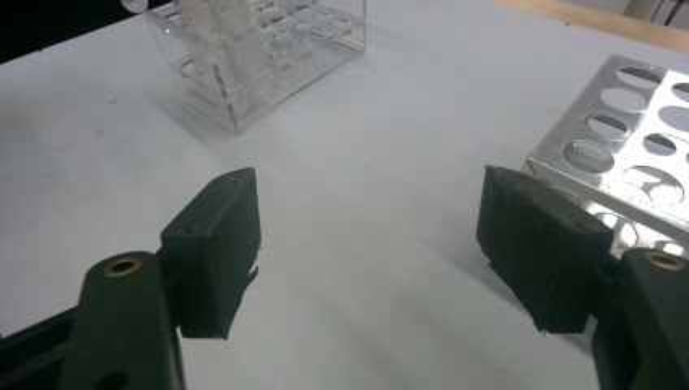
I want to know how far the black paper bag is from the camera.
Can't see any black paper bag.
Distance of the metal rack from the lens?
14.5 centimeters.
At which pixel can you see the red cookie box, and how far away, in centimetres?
Not in this picture.
Length of the straight line joining point (657, 212) and point (324, 351)?
14.6 centimeters.
